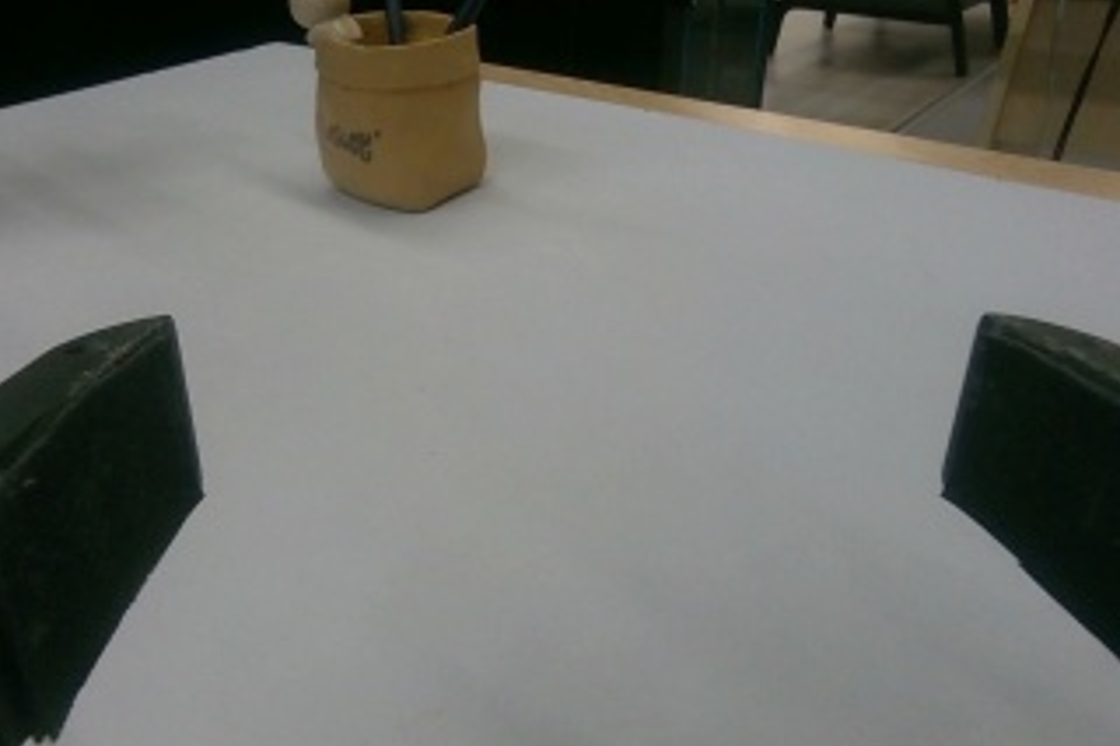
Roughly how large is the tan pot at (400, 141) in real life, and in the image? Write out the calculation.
True size ≈ 7.8 cm
Edge pixels: (315, 117), (476, 106)
Apparent size = √((476 − 315)² + (117 − 106)²) = 161 px
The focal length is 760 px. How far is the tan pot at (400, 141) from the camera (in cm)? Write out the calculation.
Distance = focal length × true size ÷ apparent size = 760 × 7.8 ÷ 161 = 36.8 cm
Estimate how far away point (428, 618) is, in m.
0.177
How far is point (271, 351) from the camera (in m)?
0.274
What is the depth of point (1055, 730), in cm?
14.6
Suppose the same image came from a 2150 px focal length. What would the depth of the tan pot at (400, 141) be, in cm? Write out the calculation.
Distance = focal length × true size ÷ apparent size = 2150 × 7.8 ÷ 161 = 104.2 cm
